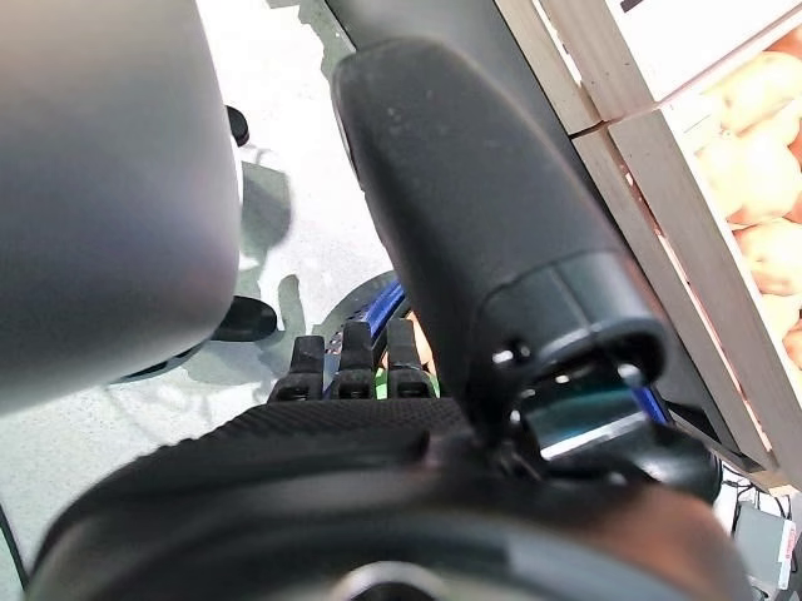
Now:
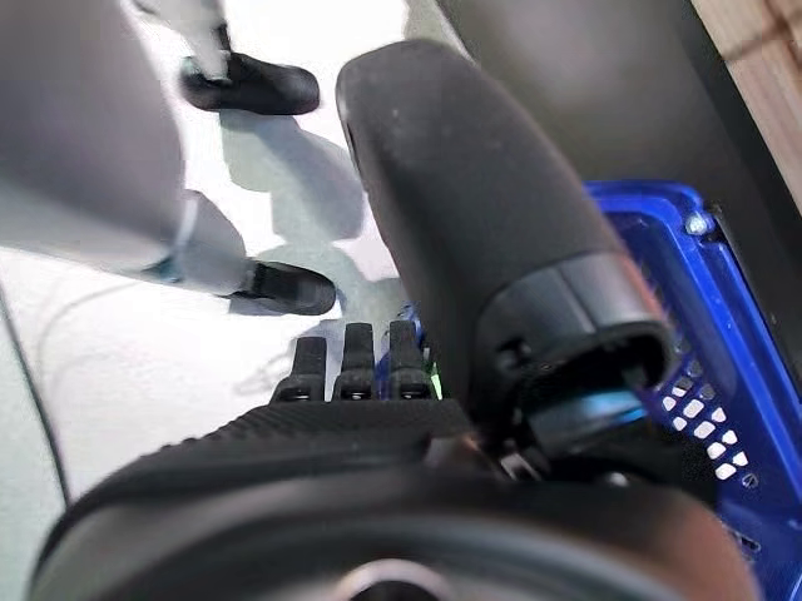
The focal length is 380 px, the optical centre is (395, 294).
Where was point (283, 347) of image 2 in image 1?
[225, 376]
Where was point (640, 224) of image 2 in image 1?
hidden
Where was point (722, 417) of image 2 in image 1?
hidden
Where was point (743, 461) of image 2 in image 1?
hidden
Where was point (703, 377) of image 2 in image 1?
hidden
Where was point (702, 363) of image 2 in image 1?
hidden
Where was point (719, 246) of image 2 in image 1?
hidden
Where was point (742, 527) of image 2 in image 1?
hidden
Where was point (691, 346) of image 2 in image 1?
hidden
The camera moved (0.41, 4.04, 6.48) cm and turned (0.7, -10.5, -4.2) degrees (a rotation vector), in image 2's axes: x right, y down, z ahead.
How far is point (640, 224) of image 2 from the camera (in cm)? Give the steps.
Same point in image 1: hidden, so can't triangulate
Depth by eye: about 30.6 cm
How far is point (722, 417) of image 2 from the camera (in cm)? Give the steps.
Same point in image 1: hidden, so can't triangulate
Depth by eye: about 32.8 cm
